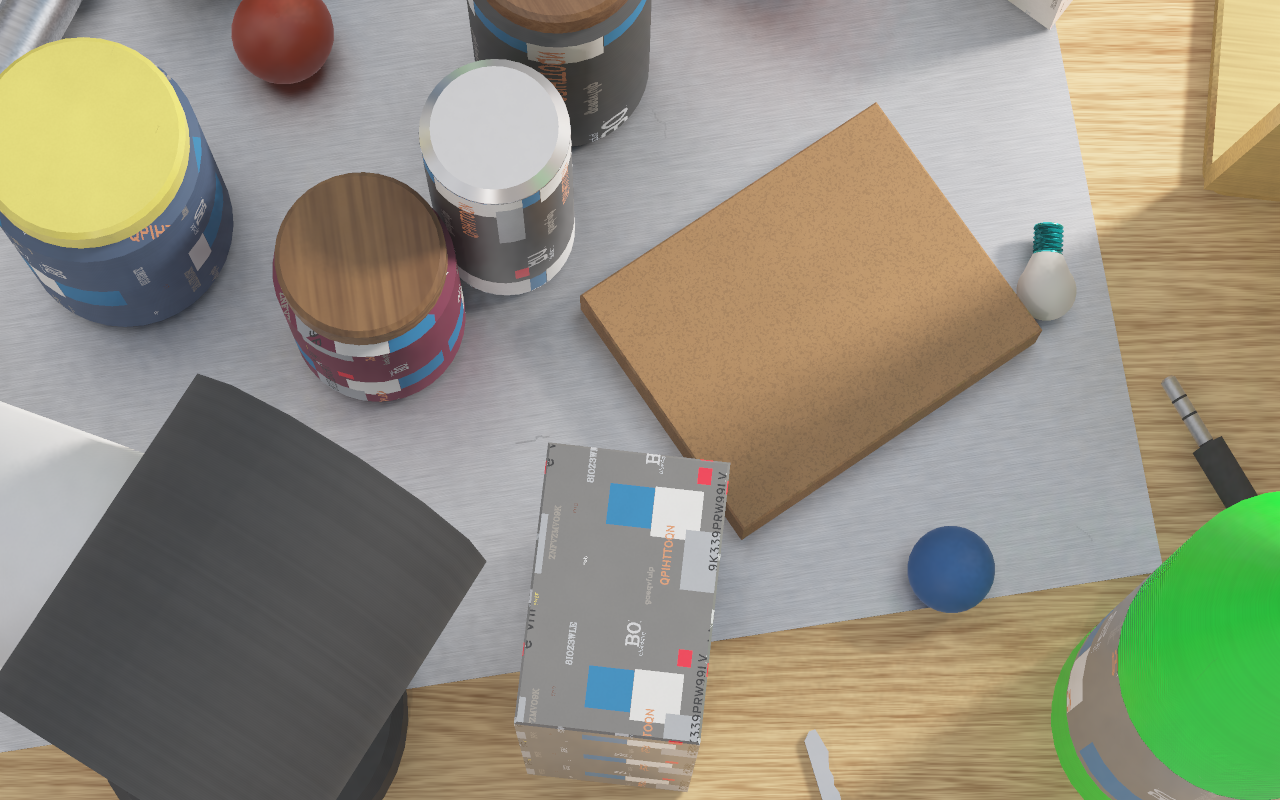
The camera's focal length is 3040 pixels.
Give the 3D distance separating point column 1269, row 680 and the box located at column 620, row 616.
21.6 centimetres.
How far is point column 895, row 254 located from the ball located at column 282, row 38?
24.9 centimetres.
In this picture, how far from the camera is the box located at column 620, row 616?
98.9 centimetres.
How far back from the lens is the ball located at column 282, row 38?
116.5 centimetres.
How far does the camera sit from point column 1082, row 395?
117.6 centimetres.
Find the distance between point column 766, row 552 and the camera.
116.2 centimetres.
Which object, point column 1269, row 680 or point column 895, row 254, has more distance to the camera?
Point column 895, row 254.
